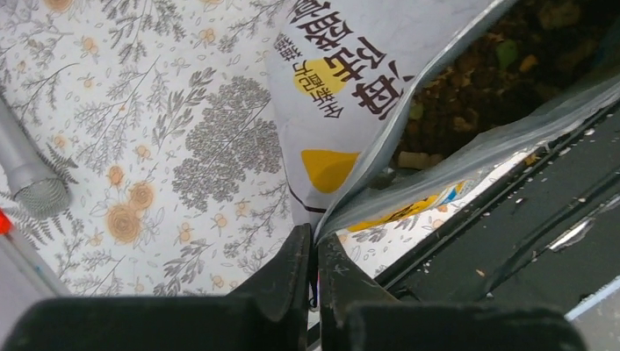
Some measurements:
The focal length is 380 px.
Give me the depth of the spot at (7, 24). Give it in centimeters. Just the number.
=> 44.2
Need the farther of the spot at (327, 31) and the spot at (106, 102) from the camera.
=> spot at (106, 102)
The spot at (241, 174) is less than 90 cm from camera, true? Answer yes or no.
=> Yes.
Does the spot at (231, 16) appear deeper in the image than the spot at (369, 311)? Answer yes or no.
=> Yes.
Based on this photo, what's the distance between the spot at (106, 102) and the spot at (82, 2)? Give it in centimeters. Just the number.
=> 11.1
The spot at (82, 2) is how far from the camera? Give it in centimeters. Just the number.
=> 42.0
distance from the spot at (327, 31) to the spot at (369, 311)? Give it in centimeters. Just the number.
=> 17.8
